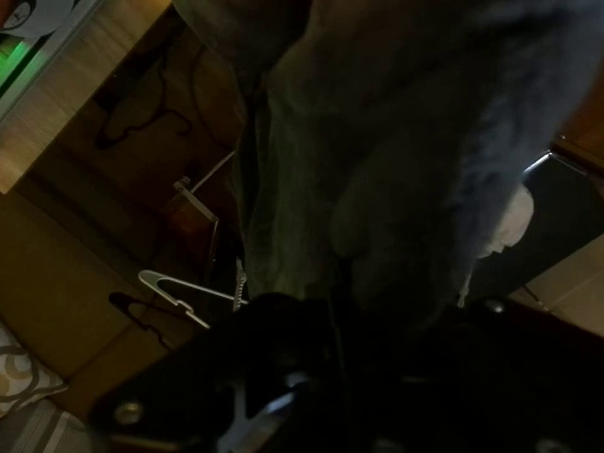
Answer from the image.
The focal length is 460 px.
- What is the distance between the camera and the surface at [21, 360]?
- around 1.091 m
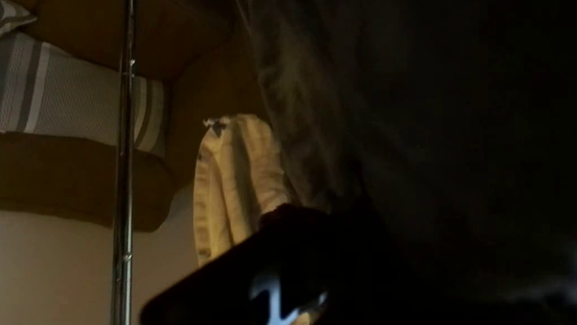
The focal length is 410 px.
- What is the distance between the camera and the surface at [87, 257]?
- around 1.568 m
